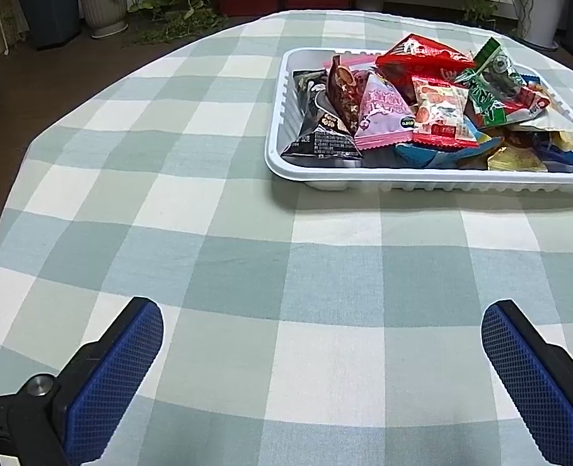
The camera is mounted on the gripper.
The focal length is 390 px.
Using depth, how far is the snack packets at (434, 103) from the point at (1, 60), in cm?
approx. 294.6 cm
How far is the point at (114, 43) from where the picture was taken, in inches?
approx. 72.1 in
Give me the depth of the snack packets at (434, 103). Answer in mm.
approx. 239 mm
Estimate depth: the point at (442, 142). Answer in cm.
approx. 23.5 cm
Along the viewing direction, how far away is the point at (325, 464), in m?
approx. 0.146 m
